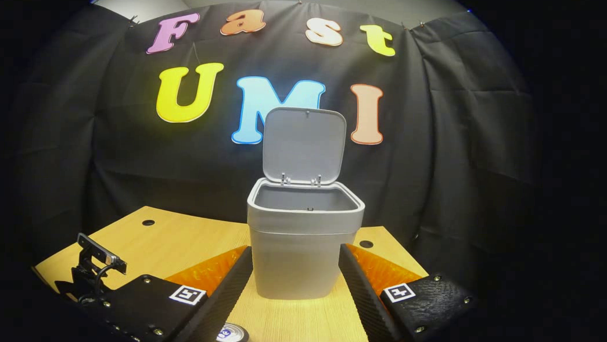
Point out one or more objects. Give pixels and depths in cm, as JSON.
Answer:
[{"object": "grey garbage bin", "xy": [301, 245], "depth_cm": 27.0}]

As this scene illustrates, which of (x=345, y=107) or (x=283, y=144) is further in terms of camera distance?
(x=345, y=107)

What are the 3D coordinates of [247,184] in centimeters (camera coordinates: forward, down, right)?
(68.3, 6.0, -21.3)

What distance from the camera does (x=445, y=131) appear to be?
2.178 feet

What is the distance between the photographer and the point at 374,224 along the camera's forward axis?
816 mm

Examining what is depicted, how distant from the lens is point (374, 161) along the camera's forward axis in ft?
2.470

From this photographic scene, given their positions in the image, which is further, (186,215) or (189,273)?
(186,215)

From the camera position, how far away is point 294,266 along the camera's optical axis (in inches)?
11.15

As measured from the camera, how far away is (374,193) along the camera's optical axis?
783mm

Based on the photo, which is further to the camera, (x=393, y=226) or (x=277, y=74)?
(x=393, y=226)

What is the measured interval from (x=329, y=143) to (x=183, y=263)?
527mm

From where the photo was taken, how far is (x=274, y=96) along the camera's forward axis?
24.65 inches

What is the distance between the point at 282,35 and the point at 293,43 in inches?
2.93

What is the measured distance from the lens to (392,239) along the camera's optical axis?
623 mm

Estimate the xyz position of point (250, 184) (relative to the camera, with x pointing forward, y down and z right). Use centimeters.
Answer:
(68.5, 6.0, -20.4)

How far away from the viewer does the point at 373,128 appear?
726mm

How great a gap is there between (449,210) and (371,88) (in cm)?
71.4

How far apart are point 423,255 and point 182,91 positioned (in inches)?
54.45
